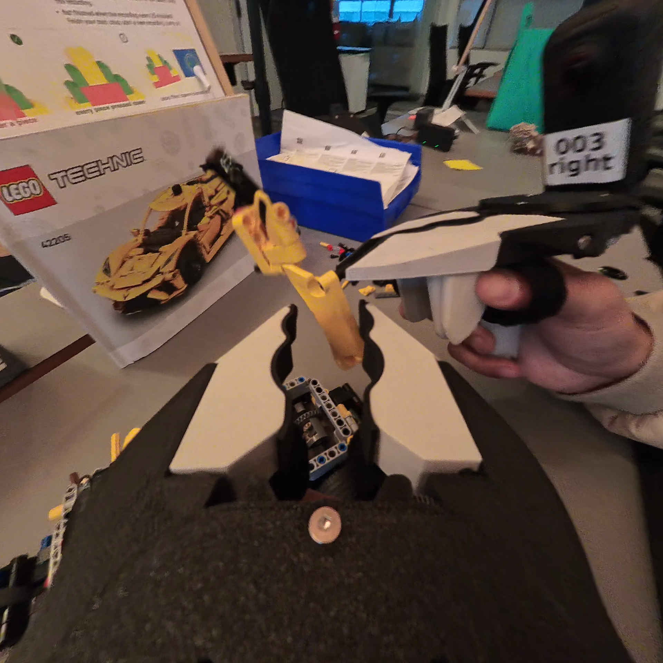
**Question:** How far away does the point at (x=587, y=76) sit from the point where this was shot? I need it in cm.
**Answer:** About 14 cm

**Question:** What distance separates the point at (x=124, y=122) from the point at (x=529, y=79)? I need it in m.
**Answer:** About 1.28 m

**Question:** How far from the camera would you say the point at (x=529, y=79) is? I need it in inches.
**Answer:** About 37 in

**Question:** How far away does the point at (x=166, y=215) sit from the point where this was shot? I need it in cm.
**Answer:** About 27 cm

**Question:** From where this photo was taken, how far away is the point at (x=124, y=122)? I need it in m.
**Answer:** About 0.22 m

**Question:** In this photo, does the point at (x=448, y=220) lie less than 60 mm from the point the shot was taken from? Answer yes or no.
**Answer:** No

